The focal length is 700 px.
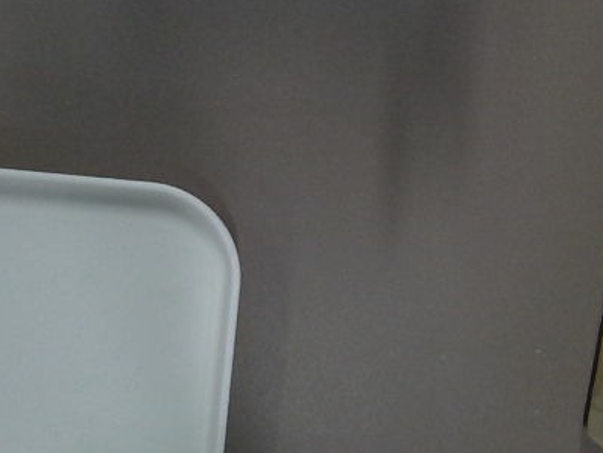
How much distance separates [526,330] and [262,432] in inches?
4.40

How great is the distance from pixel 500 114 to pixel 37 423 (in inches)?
8.49

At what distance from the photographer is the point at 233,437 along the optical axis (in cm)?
27.9

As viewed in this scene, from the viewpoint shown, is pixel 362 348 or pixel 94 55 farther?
pixel 362 348

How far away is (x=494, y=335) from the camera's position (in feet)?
0.921

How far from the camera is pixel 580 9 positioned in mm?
267

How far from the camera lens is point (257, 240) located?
26.9 centimetres

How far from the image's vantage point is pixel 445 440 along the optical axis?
0.285 m

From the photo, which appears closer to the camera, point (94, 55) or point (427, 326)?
point (94, 55)

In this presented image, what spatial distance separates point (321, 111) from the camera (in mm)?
265

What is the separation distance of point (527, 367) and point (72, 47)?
214 mm

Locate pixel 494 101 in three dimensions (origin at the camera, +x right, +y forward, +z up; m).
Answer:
(0.072, 0.269, 0.047)

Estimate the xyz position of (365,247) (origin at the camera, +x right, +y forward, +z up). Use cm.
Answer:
(2.4, 27.3, -0.8)

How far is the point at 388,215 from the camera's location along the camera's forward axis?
0.272 metres

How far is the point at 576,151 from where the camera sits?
0.273 meters

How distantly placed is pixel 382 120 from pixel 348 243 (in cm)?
4.8

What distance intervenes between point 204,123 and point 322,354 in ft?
0.331

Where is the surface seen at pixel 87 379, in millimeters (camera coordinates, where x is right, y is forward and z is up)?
(-84, 271, -60)

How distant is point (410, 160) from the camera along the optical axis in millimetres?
269

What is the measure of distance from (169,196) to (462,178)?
0.111m
